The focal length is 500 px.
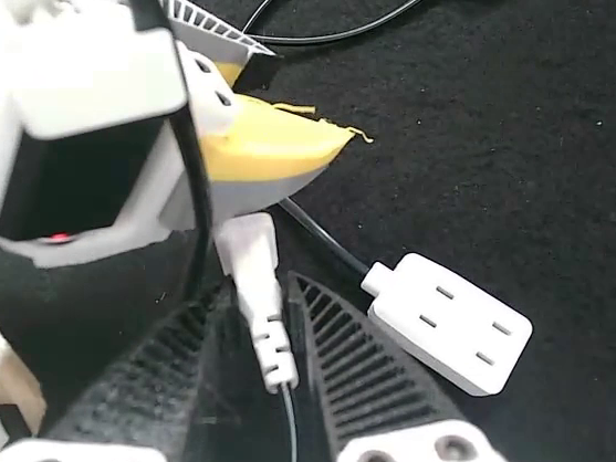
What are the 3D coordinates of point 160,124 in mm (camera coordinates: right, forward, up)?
(-26, 87, 19)

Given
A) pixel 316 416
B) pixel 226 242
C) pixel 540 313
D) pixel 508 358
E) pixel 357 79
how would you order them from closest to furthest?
pixel 316 416 → pixel 226 242 → pixel 508 358 → pixel 540 313 → pixel 357 79

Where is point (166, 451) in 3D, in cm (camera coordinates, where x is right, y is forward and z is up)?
(-2.1, 7.7, -3.3)

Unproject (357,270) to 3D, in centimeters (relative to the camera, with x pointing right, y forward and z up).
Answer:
(1.9, 19.5, -1.5)

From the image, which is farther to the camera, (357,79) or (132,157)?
(357,79)

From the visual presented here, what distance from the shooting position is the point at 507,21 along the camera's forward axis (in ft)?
0.803

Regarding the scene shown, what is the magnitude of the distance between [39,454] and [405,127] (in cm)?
18.8

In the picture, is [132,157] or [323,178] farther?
[323,178]

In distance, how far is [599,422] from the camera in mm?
175

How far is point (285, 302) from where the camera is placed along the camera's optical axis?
126 mm

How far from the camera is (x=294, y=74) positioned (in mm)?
235

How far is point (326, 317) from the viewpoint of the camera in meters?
0.112

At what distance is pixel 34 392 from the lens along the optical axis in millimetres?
179

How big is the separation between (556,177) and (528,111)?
0.034m

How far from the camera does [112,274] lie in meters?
0.198

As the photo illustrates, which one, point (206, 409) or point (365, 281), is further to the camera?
point (365, 281)

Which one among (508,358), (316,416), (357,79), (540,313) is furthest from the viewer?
(357,79)

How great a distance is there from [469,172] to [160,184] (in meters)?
0.151

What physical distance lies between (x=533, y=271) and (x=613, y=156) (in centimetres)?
6.6

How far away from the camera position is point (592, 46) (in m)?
0.238

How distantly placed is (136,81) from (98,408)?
0.055 meters

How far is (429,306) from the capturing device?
6.86 inches

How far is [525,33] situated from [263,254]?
0.190 meters
